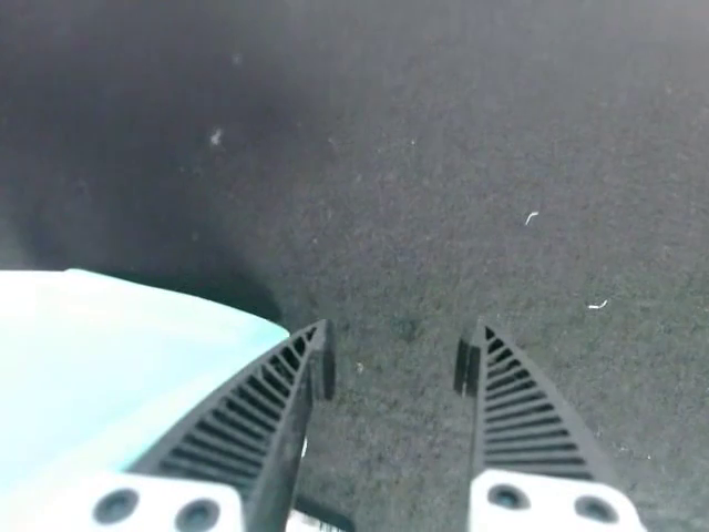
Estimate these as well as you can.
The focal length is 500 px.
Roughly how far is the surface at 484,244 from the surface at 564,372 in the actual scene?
7.4 centimetres
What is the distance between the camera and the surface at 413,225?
26.1 centimetres
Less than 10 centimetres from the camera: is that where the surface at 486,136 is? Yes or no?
no
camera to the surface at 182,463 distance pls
8.5 centimetres
